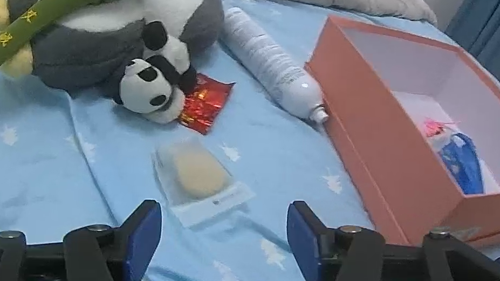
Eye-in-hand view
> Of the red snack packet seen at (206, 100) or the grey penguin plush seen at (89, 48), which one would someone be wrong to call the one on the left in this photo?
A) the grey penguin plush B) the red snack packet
B
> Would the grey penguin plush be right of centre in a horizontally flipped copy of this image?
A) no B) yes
B
